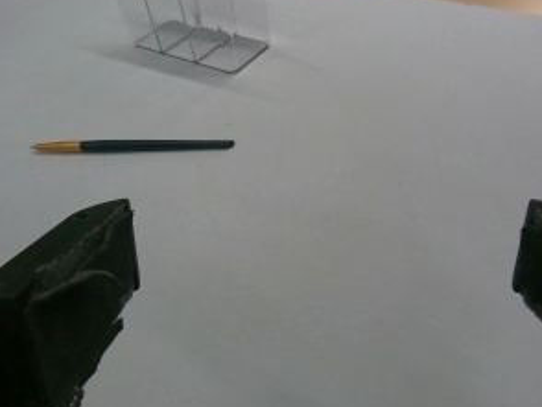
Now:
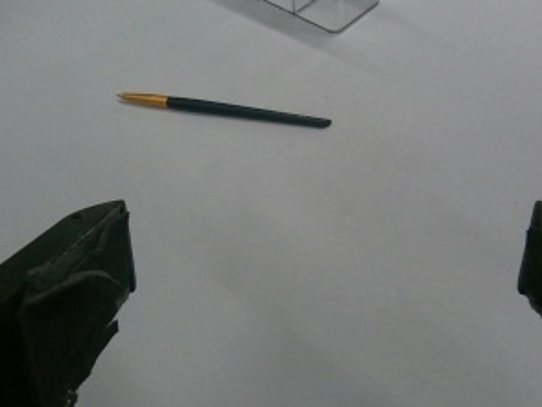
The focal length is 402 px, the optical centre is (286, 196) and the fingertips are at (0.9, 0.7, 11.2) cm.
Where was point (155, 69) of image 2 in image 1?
[68, 120]
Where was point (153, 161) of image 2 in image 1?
[69, 198]
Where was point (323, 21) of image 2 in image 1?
[221, 65]
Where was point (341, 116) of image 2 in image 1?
[245, 138]
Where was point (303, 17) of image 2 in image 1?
[203, 64]
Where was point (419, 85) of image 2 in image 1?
[310, 105]
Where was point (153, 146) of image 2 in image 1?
[69, 186]
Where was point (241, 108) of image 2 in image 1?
[151, 142]
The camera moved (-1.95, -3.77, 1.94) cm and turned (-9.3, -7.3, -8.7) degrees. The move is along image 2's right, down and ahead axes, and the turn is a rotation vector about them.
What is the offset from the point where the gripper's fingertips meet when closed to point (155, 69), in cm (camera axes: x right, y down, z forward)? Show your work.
Same point in image 1: (68, 120)
Lens distortion: small
With the camera's turn undone = (68, 120) rotated by (9.3, 7.3, 8.7) degrees = (140, 28)
Shift in y = 28 - 69 = -41 px
Pixels from centre = 28 - 196 = -168 px
Depth = (focal length × move down - pixels from centre × move ahead) / shift = (402 × (-3.77) - (-168) × 1.94) / (-41) = (-1515.54 - (-325.92)) / (-41) = -1189.62 / (-41) = 29.0 cm
Right of the camera = (x - centre x) × depth / focal length = (155 - 286) × 29.0 / 402 = -9.5 cm
Down from the camera = (y - centre y) × depth / focal length = (69 - 196) × 29.0 / 402 = -9.2 cm
Offset = (right, down, depth) - fingertips = (-9.5, -9.2, 29.0) - (0.9, 0.7, 11.2) = (-10.4, -9.9, 17.8) cm
Between the fingers? no
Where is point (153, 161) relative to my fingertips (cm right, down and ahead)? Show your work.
Same point in image 1: (69, 198)
Lens distortion: small
With the camera's turn undone = (69, 198) rotated by (9.3, 7.3, 8.7) degrees = (135, 106)
Shift in y = 106 - 161 = -55 px
Pixels from centre = 106 - 196 = -90 px
Depth = (focal length × move down - pixels from centre × move ahead) / shift = (402 × (-3.77) - (-90) × 1.94) / (-55) = (-1515.54 - (-174.6)) / (-55) = -1340.94 / (-55) = 24.4 cm
Right of the camera = (x - centre x) × depth / focal length = (153 - 286) × 24.4 / 402 = -8.1 cm
Down from the camera = (y - centre y) × depth / focal length = (161 - 196) × 24.4 / 402 = -2.1 cm
Offset = (right, down, depth) - fingertips = (-8.1, -2.1, 24.4) - (0.9, 0.7, 11.2) = (-9.0, -2.8, 13.2) cm
Between the fingers? no
